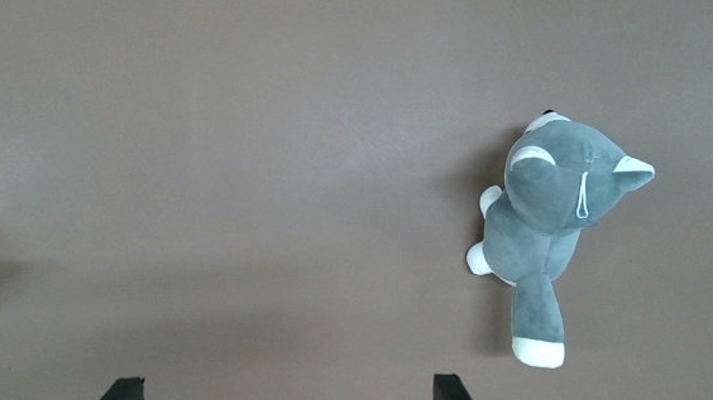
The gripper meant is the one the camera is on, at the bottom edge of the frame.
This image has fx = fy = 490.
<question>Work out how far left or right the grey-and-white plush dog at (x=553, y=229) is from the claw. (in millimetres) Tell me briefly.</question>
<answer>252 millimeters to the right, approximately.</answer>
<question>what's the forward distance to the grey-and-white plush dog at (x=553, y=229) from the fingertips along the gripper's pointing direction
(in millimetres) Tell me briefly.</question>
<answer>338 millimeters forward.</answer>
